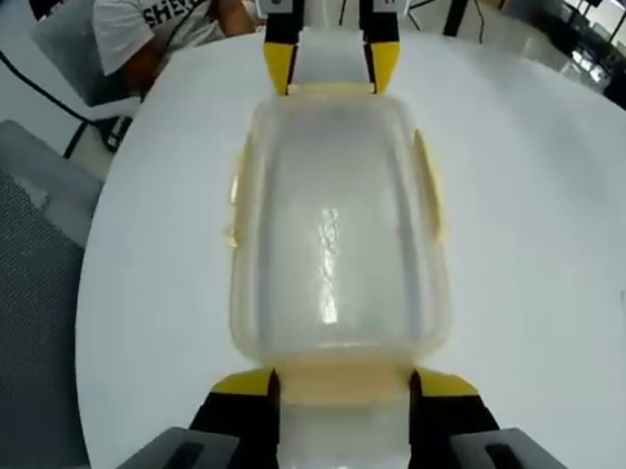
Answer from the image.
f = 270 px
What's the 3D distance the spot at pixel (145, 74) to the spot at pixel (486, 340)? About 70.3 centimetres apart.
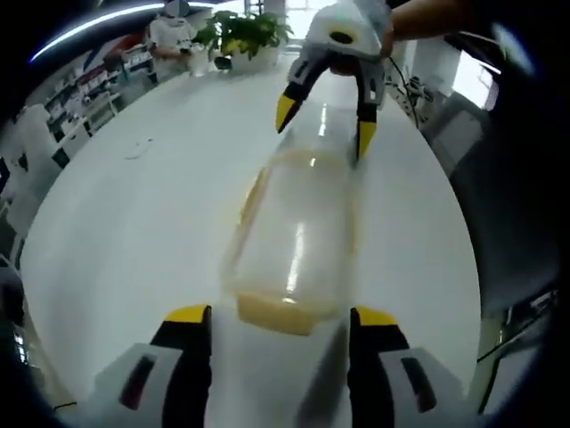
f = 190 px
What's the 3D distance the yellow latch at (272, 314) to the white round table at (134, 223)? About 20.0 centimetres apart.
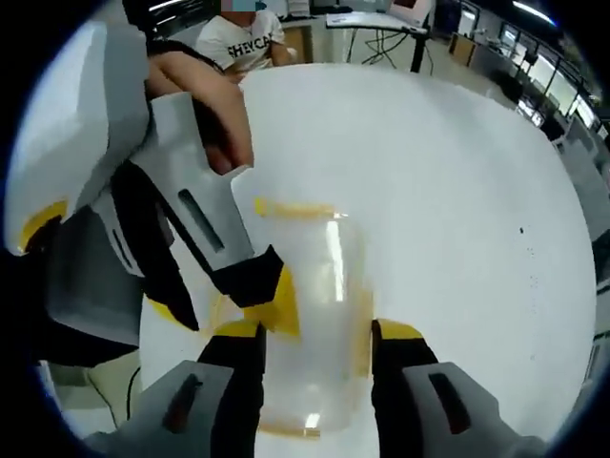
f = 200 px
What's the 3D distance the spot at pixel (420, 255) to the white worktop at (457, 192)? About 12.3 centimetres apart.
